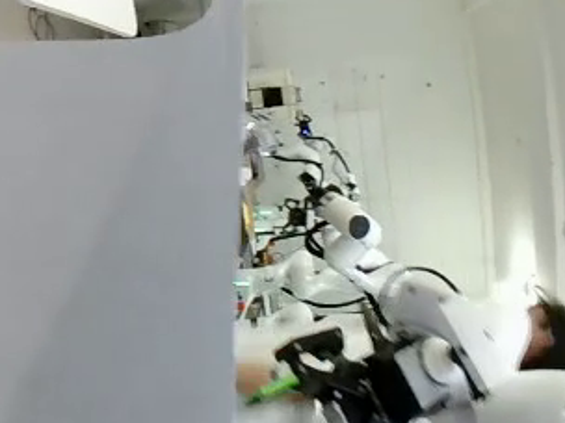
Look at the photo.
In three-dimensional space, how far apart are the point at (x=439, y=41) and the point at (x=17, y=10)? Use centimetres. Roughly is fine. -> 325 cm
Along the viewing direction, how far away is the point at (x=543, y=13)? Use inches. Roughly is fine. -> 146 in
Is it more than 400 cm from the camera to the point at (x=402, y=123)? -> Yes
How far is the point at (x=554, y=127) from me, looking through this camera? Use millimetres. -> 3794 mm
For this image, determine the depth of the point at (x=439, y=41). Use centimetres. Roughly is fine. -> 497 cm
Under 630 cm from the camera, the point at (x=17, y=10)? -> Yes
